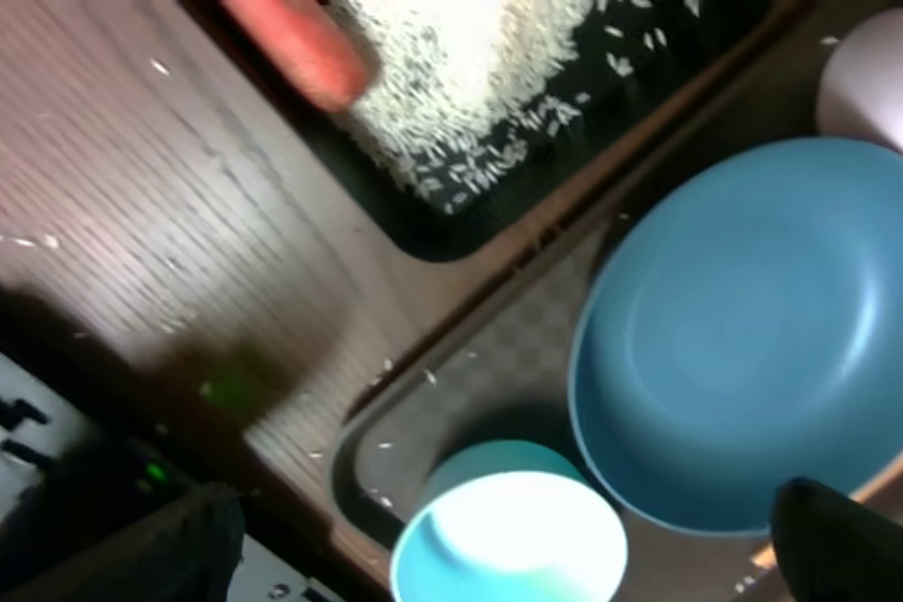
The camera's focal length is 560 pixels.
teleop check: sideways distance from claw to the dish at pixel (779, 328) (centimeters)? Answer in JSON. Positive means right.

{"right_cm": 15.0}

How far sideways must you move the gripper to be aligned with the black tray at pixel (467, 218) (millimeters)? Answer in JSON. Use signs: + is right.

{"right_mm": -19}

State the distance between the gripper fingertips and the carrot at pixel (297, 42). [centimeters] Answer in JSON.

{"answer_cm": 18.9}

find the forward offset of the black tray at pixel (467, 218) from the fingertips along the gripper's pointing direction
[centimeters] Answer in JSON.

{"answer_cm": 18.6}

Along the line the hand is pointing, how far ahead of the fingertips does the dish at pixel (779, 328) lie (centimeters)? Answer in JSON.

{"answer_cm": 20.3}

